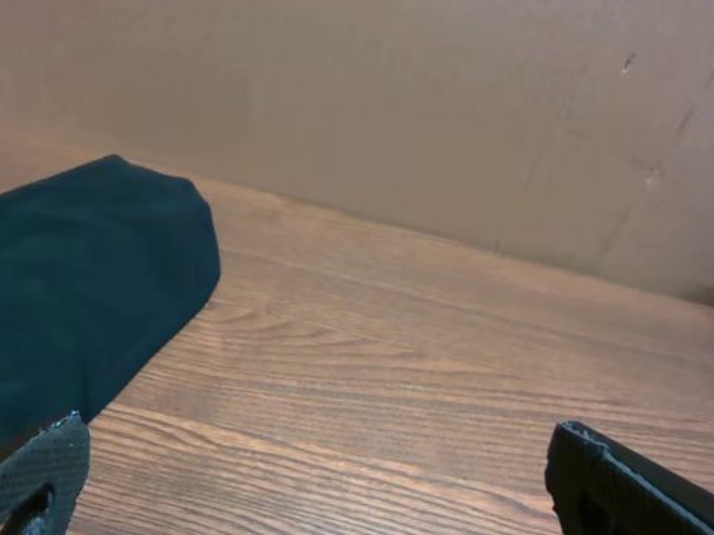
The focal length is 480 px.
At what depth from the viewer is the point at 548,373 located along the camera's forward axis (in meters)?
0.440

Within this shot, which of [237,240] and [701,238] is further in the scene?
[701,238]

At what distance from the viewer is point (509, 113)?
1.861ft

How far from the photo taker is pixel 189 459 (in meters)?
0.264

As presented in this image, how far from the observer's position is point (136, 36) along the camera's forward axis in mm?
512

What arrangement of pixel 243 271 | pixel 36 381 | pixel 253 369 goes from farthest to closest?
pixel 243 271
pixel 253 369
pixel 36 381

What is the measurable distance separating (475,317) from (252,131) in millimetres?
332

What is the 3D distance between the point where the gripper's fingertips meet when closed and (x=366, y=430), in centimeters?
24.0

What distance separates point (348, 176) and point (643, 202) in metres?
0.373

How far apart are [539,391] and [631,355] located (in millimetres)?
160

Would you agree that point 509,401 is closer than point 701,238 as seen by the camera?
Yes

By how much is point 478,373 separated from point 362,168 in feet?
0.975

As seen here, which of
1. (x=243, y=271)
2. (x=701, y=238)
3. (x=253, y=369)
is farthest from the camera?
(x=701, y=238)

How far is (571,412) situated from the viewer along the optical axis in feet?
1.318

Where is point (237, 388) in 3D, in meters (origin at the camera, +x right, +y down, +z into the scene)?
(-0.081, 0.081, 0.319)

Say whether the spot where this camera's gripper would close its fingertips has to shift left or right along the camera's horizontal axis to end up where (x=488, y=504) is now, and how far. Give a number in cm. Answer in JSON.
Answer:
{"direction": "right", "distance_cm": 8.8}

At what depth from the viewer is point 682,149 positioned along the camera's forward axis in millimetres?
598

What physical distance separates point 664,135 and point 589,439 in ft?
2.042

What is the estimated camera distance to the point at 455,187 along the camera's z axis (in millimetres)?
614

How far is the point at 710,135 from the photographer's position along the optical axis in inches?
23.25

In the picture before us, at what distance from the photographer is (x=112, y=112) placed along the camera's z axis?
21.80 inches

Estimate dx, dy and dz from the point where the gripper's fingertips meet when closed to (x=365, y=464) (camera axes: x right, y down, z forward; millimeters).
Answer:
(13, 88, 204)

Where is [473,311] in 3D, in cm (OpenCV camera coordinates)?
(11.7, 4.4, 49.9)

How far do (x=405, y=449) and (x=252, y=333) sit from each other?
0.142 meters

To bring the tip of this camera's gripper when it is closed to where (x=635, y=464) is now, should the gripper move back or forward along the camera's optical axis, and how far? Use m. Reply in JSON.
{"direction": "back", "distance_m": 0.018}

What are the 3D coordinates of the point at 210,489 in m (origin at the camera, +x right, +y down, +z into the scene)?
(-0.079, 0.120, 0.254)

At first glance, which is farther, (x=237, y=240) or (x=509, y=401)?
(x=237, y=240)
